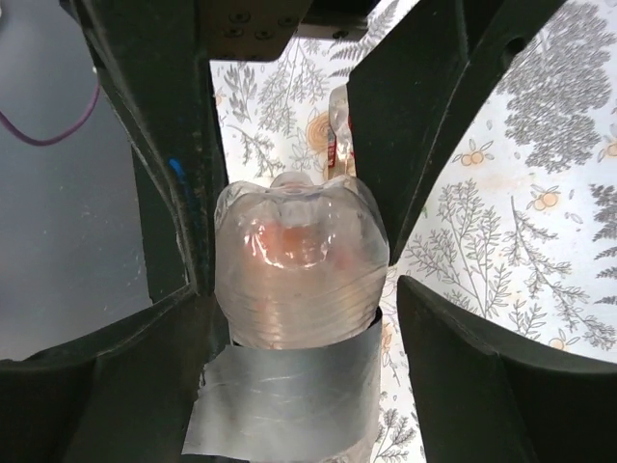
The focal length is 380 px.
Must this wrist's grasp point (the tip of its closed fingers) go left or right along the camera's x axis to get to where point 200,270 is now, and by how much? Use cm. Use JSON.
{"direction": "left", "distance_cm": 3.0}

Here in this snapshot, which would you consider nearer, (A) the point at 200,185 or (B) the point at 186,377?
(A) the point at 200,185

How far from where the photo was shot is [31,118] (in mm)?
549

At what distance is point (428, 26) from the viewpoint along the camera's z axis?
10.4cm

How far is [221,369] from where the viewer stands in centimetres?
12.9

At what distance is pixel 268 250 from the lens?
10.5 centimetres

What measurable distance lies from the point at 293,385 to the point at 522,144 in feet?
0.884

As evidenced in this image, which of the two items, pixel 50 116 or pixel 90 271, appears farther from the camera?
pixel 50 116

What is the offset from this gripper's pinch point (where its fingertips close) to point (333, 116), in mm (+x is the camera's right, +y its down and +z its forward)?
(21, -116, 157)

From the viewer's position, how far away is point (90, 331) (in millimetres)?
453

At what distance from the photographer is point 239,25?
10.8 cm

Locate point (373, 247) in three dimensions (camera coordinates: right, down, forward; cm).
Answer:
(1.9, 0.4, 11.4)

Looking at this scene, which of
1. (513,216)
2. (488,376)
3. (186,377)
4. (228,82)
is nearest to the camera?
(488,376)

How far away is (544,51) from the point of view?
0.955 feet

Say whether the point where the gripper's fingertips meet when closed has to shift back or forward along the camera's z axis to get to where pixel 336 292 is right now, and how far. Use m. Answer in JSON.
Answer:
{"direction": "back", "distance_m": 0.041}

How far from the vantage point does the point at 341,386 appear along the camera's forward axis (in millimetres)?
118

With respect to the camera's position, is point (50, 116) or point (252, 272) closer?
point (252, 272)

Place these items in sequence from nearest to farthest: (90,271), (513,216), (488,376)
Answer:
(488,376) → (513,216) → (90,271)

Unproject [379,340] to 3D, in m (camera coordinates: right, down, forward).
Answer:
(0.024, 0.036, 0.130)

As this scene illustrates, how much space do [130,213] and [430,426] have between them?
42.7cm

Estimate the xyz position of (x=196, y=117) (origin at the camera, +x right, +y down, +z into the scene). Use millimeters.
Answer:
(-24, -25, 80)

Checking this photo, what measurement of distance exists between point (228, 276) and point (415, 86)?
0.078m

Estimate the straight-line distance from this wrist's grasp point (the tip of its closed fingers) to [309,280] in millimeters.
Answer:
45

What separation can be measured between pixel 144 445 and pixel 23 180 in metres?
0.602

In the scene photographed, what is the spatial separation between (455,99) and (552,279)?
229 mm

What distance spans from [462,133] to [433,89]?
17mm

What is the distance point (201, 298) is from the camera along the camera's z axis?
0.424ft
